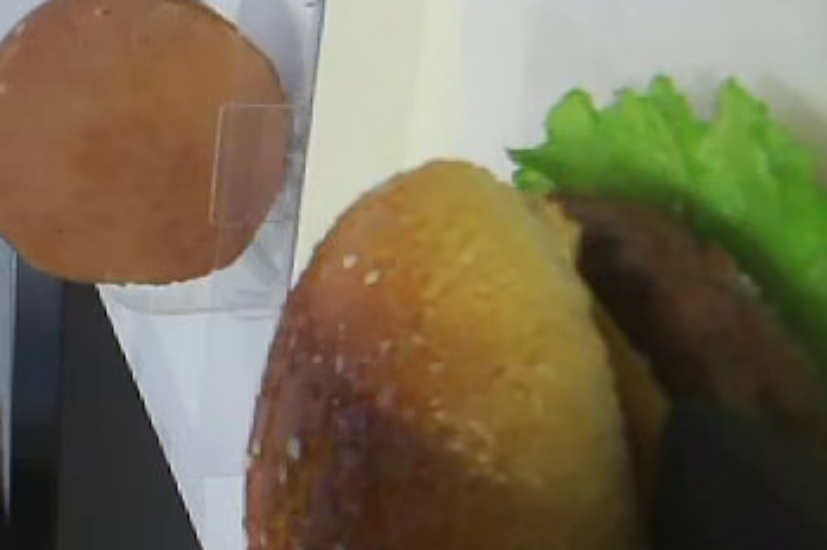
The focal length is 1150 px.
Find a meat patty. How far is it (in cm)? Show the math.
Location: (714, 344)
Edge pixels: (649, 361), (752, 282)
Apparent size = √((752 − 649)² + (361 − 282)²) = 130 px
Real size ≈ 1.6 cm
Distance = focal length × real size / apparent size = 1150 × 1.6 / 130 = 14.2 cm
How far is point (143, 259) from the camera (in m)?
0.357
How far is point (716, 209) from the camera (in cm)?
15.5
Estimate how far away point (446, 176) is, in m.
0.146
